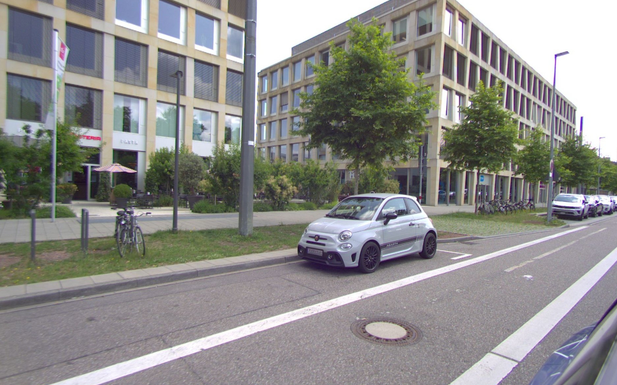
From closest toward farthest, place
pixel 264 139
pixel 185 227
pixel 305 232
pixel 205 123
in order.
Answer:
pixel 305 232, pixel 185 227, pixel 205 123, pixel 264 139

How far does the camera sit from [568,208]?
20625 mm

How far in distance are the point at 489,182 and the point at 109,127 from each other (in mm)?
38534

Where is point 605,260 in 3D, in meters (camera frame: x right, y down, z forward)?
(6.87, 1.52, 7.74)

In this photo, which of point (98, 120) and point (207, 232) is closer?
point (207, 232)

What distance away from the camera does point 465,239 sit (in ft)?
35.9

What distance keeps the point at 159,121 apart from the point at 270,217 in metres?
15.3

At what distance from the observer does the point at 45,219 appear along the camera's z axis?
35.8 feet

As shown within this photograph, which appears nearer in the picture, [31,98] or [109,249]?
[109,249]

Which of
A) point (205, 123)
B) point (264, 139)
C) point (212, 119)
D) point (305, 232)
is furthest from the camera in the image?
point (264, 139)

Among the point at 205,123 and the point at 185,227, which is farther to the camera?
the point at 205,123

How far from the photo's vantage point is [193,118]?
85.4 feet

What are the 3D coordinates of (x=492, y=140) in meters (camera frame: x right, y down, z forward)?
(10.74, -2.92, 19.35)

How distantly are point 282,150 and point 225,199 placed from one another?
109 feet

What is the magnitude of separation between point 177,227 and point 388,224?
676 cm

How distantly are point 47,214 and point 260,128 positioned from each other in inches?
1672

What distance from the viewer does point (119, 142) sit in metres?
22.4

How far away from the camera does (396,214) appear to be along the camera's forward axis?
21.8 feet

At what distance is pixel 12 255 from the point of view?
259 inches

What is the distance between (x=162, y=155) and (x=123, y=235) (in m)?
13.6

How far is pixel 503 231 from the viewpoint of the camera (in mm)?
13098

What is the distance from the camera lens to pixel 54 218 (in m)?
10.6

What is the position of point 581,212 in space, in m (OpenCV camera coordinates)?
(16.62, 1.14, 20.32)
